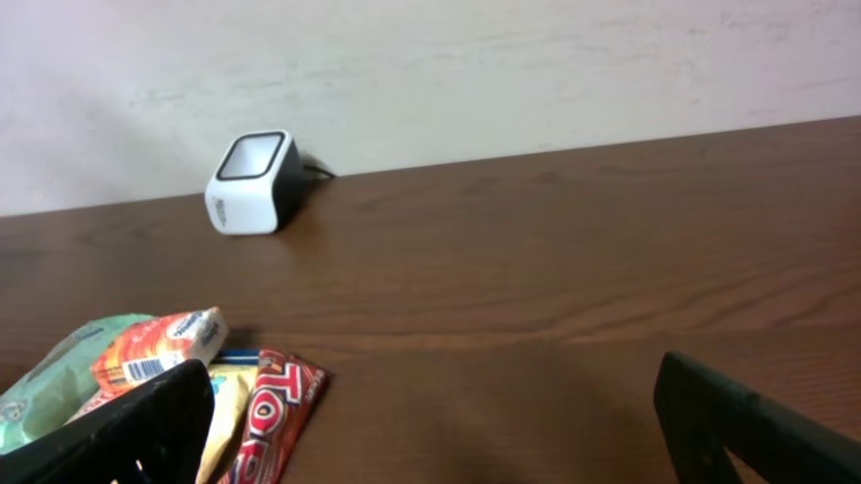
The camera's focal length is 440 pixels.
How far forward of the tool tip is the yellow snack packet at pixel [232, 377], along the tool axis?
153 mm
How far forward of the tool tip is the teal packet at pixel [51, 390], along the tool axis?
151 mm
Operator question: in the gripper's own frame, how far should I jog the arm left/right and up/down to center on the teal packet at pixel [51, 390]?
left 255 mm, down 144 mm
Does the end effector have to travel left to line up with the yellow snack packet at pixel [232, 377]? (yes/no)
yes
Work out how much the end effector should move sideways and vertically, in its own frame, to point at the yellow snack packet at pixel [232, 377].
left 131 mm, down 133 mm
